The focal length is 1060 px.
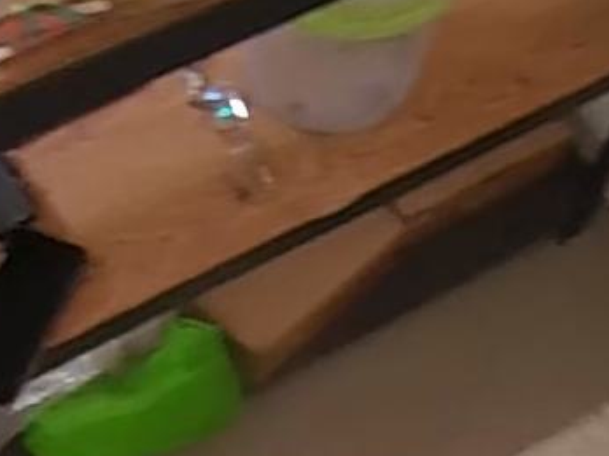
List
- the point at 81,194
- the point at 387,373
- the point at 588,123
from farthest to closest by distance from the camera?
1. the point at 387,373
2. the point at 588,123
3. the point at 81,194

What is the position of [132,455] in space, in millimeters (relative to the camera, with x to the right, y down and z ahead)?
(-198, 261, 1202)

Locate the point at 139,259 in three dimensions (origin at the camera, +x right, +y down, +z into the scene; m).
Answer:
(-0.147, 0.028, 0.934)

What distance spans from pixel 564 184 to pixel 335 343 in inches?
14.36

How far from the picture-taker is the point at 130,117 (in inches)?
40.12

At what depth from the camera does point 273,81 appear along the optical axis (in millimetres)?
984

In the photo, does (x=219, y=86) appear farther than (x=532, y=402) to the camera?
No

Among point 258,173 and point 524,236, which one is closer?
point 258,173

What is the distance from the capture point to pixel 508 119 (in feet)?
3.48

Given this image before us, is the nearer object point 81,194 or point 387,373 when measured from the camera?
point 81,194

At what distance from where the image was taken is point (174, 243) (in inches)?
37.16

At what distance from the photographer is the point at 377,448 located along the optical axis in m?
1.44

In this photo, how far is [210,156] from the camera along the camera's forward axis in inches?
38.90

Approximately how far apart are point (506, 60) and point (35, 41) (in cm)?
56.9

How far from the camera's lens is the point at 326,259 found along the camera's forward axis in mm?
1196

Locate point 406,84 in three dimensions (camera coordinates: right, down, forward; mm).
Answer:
(97, -137, 1011)

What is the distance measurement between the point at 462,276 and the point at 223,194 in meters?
0.55

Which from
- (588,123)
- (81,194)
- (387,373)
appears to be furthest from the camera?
(387,373)

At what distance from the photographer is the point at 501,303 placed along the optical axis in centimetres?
142.9

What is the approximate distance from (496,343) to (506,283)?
0.271 ft

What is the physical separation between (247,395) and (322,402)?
0.24m

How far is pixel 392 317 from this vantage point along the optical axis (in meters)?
1.43

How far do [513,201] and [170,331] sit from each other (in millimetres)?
499
